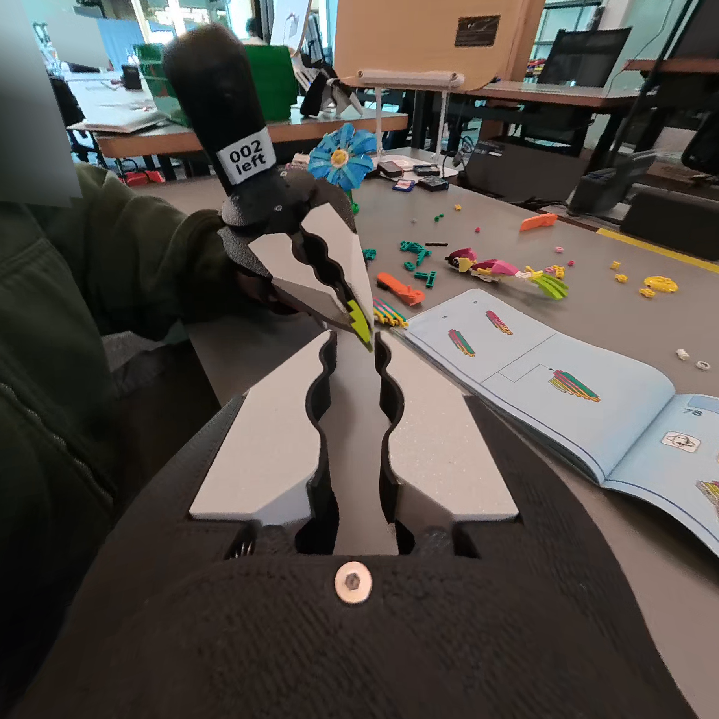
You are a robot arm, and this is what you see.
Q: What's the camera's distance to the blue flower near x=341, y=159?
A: 19.6 inches.
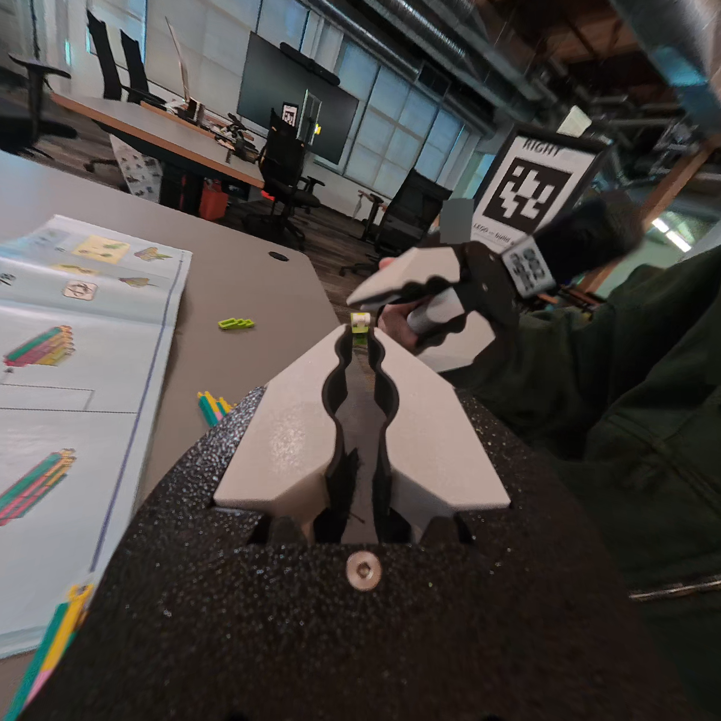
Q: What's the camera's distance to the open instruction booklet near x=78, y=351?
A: 7.3 inches.
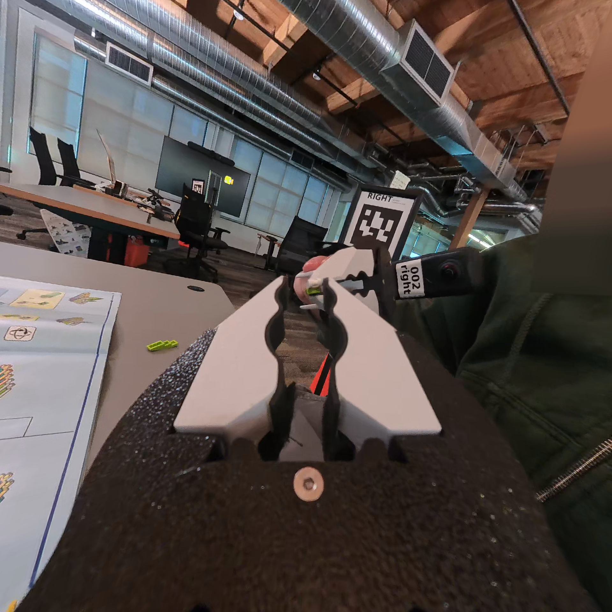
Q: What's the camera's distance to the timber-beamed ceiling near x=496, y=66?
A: 118.3 inches.
